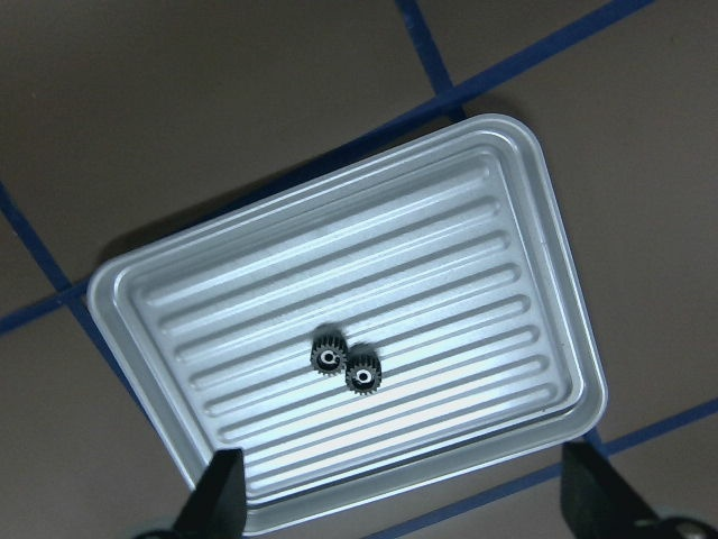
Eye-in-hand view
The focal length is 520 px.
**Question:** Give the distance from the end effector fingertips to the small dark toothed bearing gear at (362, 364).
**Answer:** 14.0cm.

